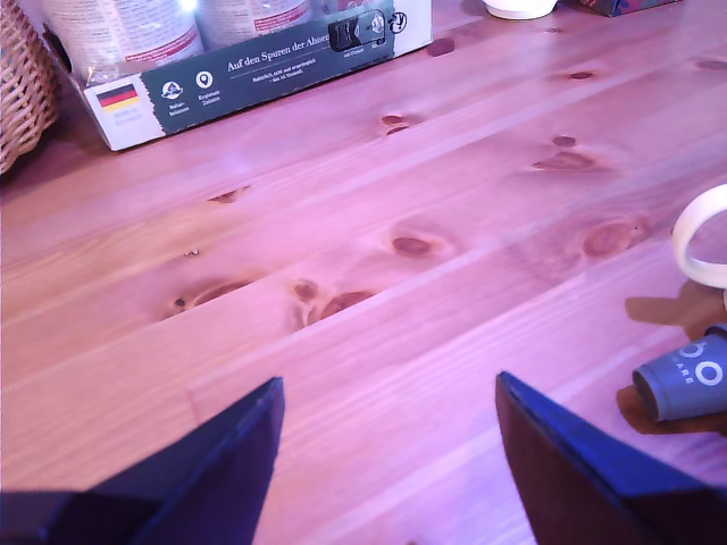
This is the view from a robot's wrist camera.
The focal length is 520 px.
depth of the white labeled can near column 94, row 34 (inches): 14
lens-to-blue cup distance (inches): 8
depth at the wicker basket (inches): 15
